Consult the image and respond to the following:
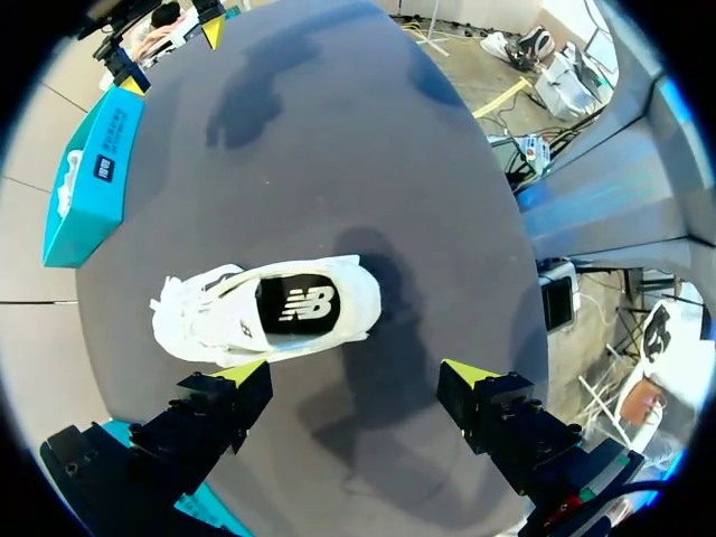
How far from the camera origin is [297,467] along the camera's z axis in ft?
0.828

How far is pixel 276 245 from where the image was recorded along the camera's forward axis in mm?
268

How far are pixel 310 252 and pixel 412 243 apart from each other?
0.383 ft

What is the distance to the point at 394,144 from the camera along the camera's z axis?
0.270 meters

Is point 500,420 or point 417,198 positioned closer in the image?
point 500,420

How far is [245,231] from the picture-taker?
10.62 inches

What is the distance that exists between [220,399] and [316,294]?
6.32 inches

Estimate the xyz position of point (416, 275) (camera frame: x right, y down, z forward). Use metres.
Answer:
(0.068, 0.002, 0.262)

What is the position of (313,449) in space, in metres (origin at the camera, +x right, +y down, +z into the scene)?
(-0.058, 0.238, 0.254)

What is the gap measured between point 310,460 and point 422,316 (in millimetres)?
257

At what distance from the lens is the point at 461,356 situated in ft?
0.839

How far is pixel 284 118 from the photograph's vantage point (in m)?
0.277

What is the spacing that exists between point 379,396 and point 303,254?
19.1 cm

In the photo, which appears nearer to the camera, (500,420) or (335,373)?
(500,420)

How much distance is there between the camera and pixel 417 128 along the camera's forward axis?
0.887 ft

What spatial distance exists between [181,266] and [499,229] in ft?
1.428

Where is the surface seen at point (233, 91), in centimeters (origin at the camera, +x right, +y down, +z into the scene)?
(-22.0, -32.7, 28.4)

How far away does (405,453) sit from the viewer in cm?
25.1

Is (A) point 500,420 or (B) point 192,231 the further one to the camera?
(B) point 192,231

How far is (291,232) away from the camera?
0.268 metres

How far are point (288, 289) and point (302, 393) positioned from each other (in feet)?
0.442
